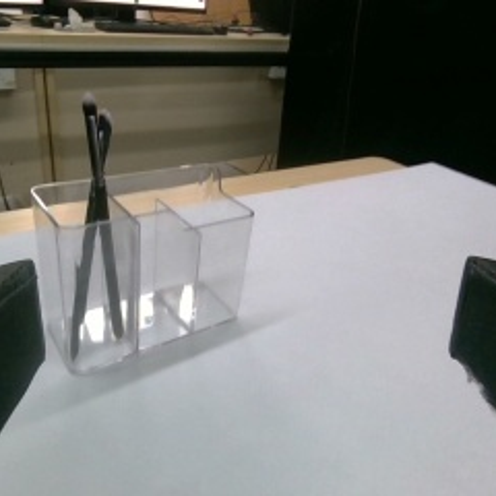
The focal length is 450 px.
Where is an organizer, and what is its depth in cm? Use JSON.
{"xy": [170, 242], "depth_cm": 26.1}
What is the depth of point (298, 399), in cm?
27.0
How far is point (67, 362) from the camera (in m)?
0.271
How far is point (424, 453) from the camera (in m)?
0.243
